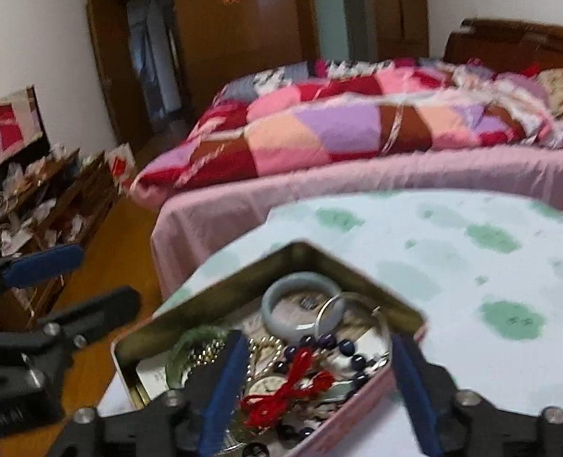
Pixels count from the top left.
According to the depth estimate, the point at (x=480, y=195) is 15 in from the camera.
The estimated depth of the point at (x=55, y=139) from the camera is 74 in.
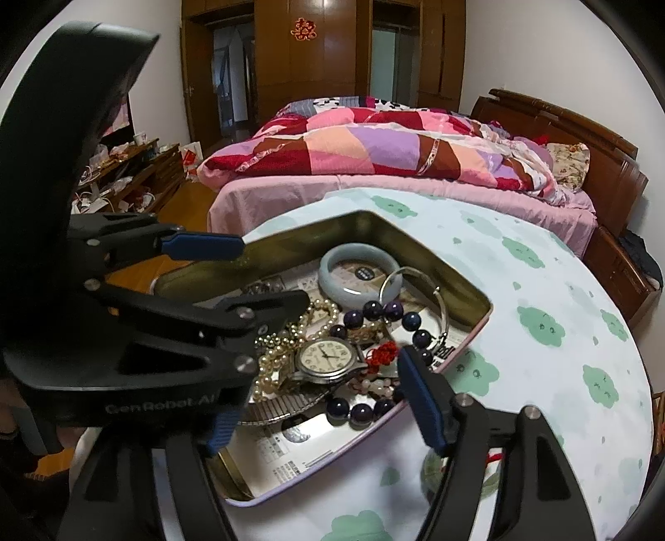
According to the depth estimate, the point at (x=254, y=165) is 29 in from the camera.
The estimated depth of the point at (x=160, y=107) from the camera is 67 in.
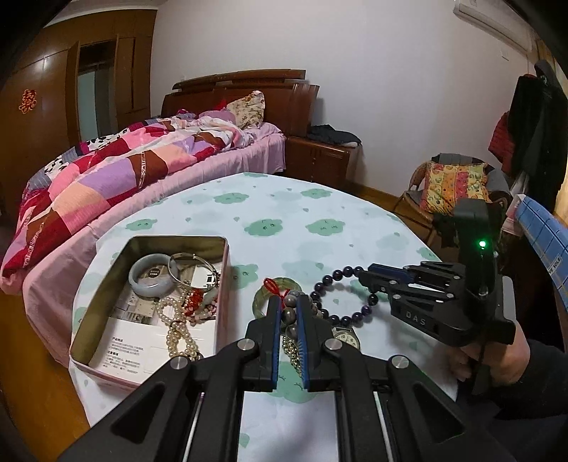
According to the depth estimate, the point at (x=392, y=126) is 58 in from the camera.
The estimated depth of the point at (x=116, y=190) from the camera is 26 in.
